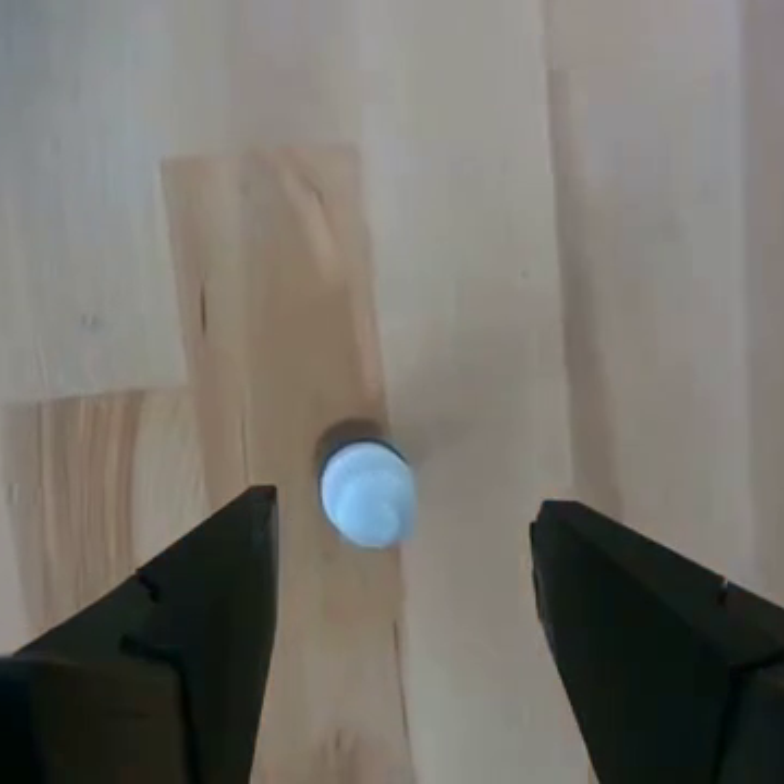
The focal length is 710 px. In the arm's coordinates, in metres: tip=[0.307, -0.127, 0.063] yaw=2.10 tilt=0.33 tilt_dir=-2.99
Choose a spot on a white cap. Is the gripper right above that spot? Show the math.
White cap: pixel (366, 478)
Spot straight below the gripper: (400, 507)
Error right in the image ~ -0.006 m
Error up in the image ~ 0.004 m
Image right, in the arm's axes = (cos(yaw), sin(yaw)) = (cos(2.10), sin(2.10)) = (-0.505, 0.863)
Image up, in the arm's axes = (-sin(yaw), cos(yaw)) = (-0.863, -0.505)
Move = error right * image right + error up * image up = -0.006 * (-0.505, 0.863) + 0.004 * (-0.863, -0.505) = (0.000, -0.007) m
New position = tip + move = (0.307, -0.127) + (0.000, -0.007) = (0.307, -0.134) m
Length of the move = sqrt(0.000**2 + (-0.007)**2) = 0.007 m
Lined up (within 0.02 m)? 0.007 < 0.02, so yes
